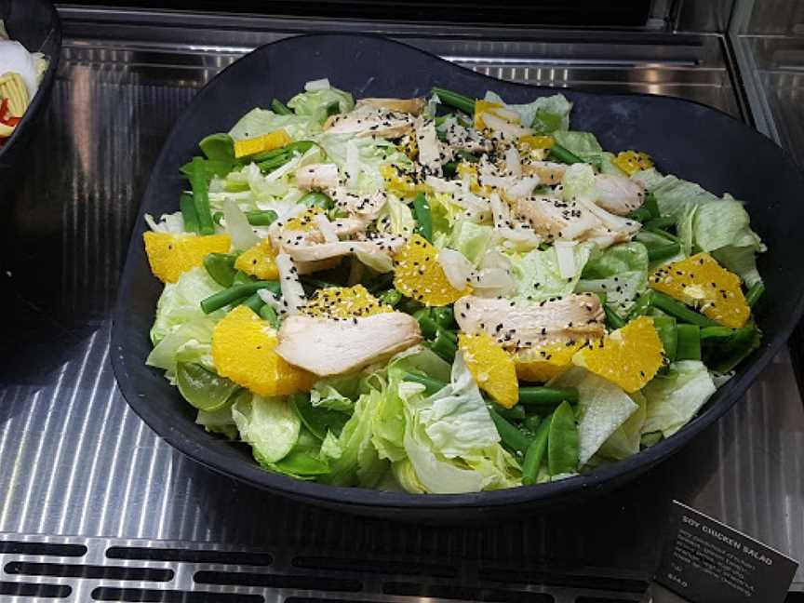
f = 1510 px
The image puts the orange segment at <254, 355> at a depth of 0.787 meters.
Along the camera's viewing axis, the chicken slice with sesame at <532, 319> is 0.805 meters out.
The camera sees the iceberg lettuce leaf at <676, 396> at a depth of 0.792 meters.
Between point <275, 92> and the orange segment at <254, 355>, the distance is 0.273 meters.
